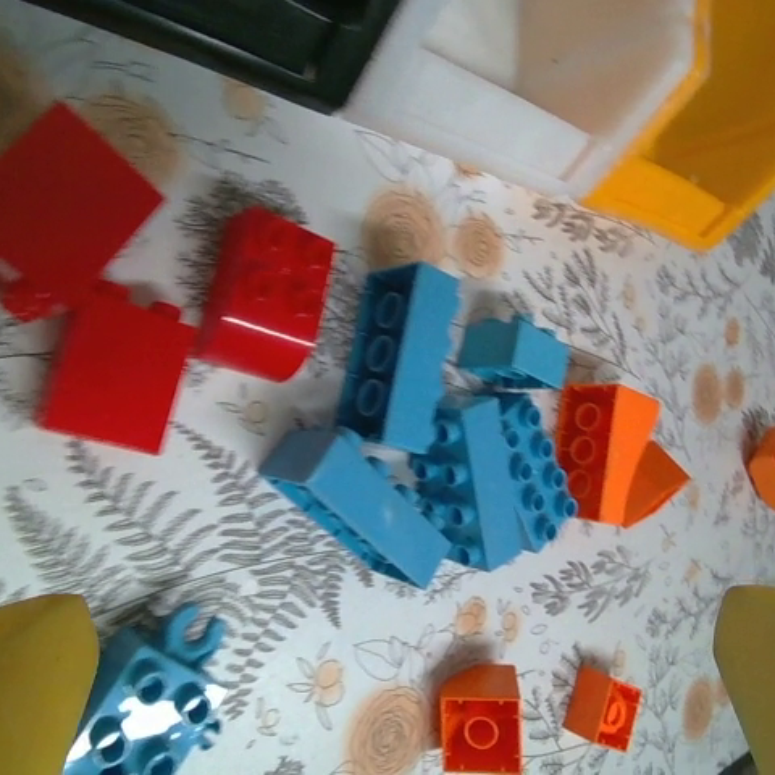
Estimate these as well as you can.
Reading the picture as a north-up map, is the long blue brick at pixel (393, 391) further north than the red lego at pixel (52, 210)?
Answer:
no
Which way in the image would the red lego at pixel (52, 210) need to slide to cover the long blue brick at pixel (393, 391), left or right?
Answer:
right
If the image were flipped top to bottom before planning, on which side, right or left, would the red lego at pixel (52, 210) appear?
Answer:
left
